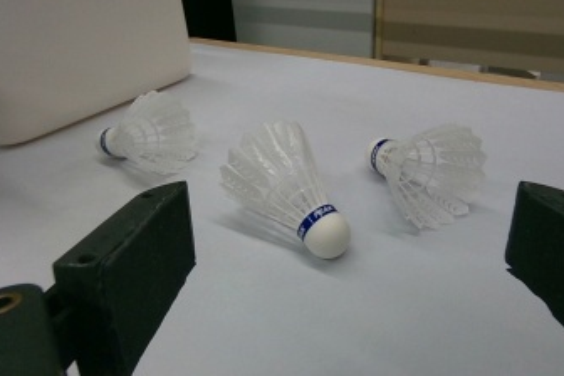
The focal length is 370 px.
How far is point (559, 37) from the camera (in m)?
1.20
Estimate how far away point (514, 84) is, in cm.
43.5
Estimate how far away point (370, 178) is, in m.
0.26
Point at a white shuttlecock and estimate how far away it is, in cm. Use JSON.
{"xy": [269, 172], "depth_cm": 20.6}
